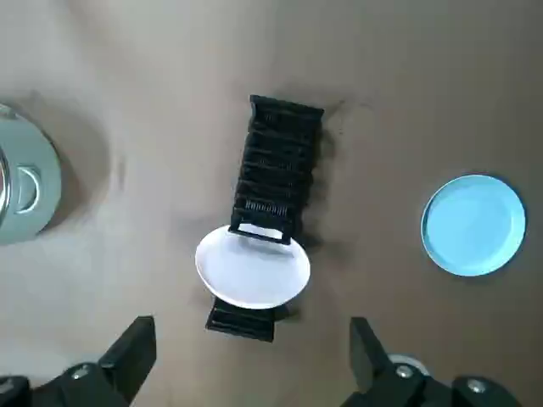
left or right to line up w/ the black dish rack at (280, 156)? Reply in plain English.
In the photo, the black dish rack at (280, 156) is found to the right of the gripper.
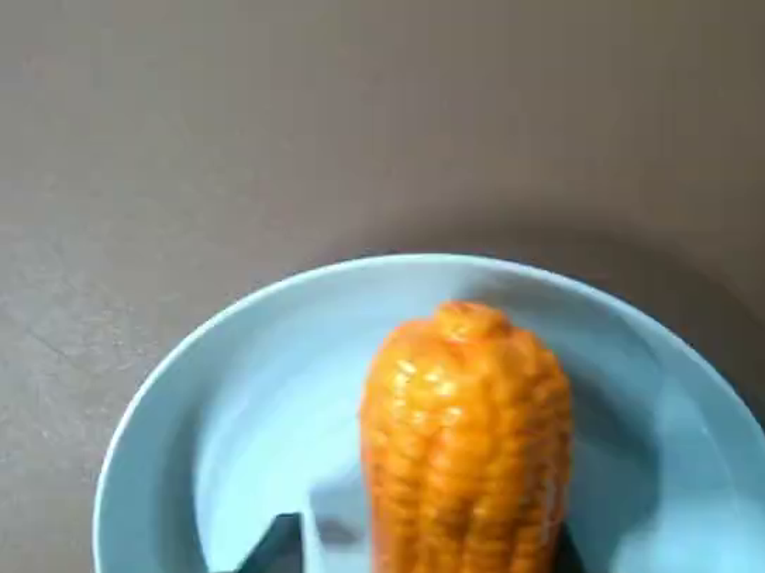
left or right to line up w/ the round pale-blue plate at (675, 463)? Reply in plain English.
In the photo, the round pale-blue plate at (675, 463) is found to the right of the gripper.
